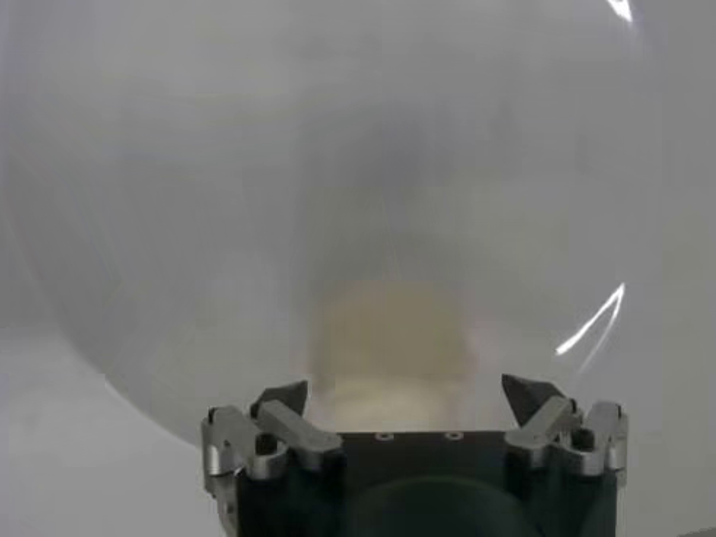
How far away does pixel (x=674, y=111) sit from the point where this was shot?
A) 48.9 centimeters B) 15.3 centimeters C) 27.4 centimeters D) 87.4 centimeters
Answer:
C
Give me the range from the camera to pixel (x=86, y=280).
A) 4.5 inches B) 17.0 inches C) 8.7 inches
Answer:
C
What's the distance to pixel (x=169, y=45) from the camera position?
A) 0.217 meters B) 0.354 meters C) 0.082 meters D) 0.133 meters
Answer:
A
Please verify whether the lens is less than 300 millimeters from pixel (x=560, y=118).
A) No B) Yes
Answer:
B
